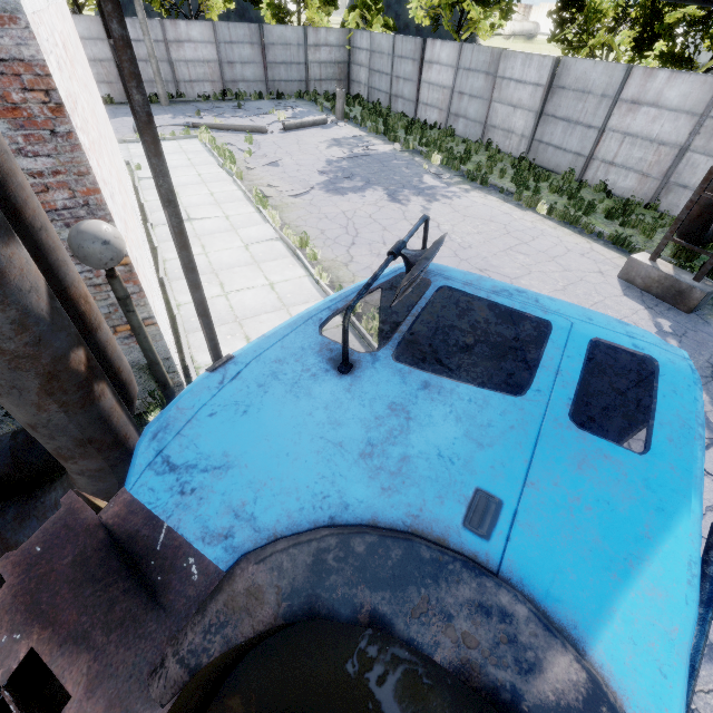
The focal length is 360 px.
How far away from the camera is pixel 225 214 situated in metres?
10.7

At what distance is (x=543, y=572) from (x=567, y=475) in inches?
16.4

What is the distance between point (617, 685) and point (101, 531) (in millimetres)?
1925

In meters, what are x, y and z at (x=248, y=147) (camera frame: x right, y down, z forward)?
(-4.40, -8.56, 14.60)

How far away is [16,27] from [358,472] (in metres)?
4.05

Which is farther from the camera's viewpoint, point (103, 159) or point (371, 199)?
point (371, 199)

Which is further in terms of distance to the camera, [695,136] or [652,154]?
[652,154]

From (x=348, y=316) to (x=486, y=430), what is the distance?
836mm

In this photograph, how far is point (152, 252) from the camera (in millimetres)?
8859

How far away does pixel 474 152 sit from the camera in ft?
56.0

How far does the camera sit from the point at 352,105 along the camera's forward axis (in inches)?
923

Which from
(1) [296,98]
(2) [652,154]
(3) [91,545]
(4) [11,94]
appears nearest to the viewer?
(3) [91,545]

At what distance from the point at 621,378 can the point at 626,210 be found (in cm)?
1296

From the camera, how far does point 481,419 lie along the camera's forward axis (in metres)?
1.70

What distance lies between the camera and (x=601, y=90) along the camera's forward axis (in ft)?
42.6

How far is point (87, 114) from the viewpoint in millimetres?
4730

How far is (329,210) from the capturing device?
11.3 metres

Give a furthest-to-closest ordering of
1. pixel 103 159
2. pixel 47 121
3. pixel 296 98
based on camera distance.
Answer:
pixel 296 98
pixel 103 159
pixel 47 121

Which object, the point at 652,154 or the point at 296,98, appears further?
the point at 296,98

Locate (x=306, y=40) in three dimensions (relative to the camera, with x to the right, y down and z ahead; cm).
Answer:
(-330, -2103, 2373)

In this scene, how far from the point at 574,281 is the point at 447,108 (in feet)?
51.2

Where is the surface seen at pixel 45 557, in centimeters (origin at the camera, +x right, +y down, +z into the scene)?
(-124, 80, 141)

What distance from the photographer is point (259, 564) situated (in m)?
1.32
